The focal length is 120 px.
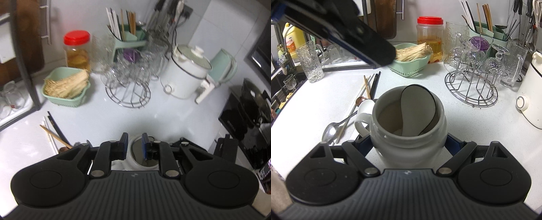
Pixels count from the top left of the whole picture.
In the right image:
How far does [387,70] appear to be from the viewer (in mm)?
406

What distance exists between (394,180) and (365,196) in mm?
16

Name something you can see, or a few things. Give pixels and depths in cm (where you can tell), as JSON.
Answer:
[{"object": "green basket", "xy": [413, 66], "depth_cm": 33.3}, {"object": "red-lidded jar", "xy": [430, 33], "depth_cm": 37.4}, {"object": "white mug", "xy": [363, 116]}, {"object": "wire rack", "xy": [474, 85]}, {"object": "white worktop", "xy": [465, 121], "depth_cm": 25.1}, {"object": "steel spoon", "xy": [330, 130], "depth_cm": 21.5}]

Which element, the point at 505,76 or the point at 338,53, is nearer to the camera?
the point at 505,76

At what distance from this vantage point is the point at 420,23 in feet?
1.187

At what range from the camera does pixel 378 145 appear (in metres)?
0.097

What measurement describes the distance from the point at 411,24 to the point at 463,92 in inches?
13.48

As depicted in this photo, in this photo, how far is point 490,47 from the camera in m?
0.265

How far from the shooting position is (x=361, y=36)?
0.201 feet

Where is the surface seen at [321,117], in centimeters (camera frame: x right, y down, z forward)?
(-22.5, 3.4, 26.8)

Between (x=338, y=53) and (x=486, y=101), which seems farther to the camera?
(x=338, y=53)

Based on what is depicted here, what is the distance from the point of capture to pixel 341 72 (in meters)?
0.423

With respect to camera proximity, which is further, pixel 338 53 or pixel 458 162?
pixel 338 53

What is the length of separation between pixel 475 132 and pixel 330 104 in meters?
0.365

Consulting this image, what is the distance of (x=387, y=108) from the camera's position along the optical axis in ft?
0.397

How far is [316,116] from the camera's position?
0.269 meters

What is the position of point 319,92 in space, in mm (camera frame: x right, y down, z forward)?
(-298, -40, 343)

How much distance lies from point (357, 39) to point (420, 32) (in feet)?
1.277
